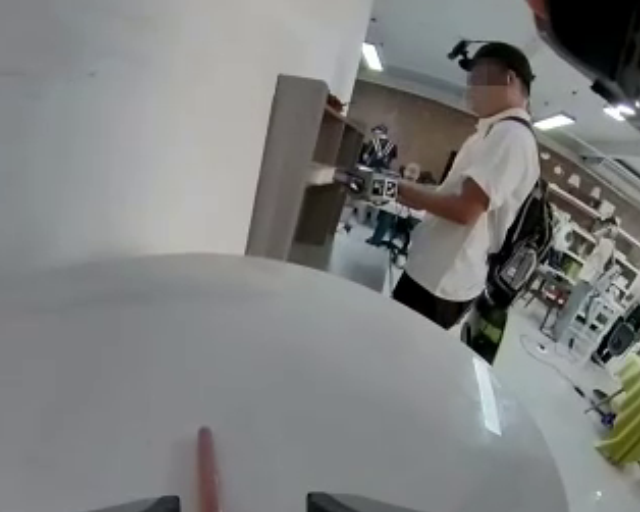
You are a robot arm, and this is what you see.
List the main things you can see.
White rounded surface, reddish stick-like object, gripper tips, person, cap, backpack, handheld device, shelf, ceiling lights, yellow-green fabric.
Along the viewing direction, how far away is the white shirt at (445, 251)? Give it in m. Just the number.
0.938
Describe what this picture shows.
A tilted view over a glossy white rounded surface with a reddish stick-like object on it, with a person in a cap and backpack holding a device near a shelf in a cluttered, bright room.
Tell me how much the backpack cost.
The photo can't show what the backpack cost, so I can't tell.
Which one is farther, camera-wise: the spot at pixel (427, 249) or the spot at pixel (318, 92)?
spot at pixel (427, 249)
